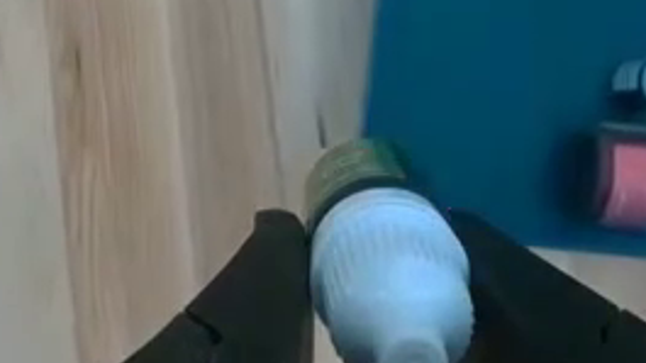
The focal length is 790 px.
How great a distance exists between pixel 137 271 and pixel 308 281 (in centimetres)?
20.5

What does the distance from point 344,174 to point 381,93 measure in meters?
0.184

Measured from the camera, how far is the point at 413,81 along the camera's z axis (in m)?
0.287

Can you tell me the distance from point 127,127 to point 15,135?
0.040 meters

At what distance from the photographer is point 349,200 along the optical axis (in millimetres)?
93

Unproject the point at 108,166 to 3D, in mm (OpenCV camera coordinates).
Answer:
(-77, -6, 280)

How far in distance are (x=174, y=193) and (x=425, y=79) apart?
0.326ft

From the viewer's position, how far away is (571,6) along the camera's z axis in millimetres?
291

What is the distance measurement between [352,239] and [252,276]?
1.1cm

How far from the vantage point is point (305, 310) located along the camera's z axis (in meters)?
0.084

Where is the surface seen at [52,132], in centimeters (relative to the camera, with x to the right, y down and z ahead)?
(-9.7, -1.8, 27.8)

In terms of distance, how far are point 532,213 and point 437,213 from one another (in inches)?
8.07

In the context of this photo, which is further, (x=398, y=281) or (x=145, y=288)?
(x=145, y=288)

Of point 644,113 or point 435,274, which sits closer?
point 435,274

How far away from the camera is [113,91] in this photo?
0.279m

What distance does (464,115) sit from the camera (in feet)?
0.947

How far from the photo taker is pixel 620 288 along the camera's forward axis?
0.294m

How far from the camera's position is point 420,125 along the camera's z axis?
28.8 cm

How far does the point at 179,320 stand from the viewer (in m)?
0.075

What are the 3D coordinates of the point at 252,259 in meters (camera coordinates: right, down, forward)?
(-0.008, 0.009, 0.090)
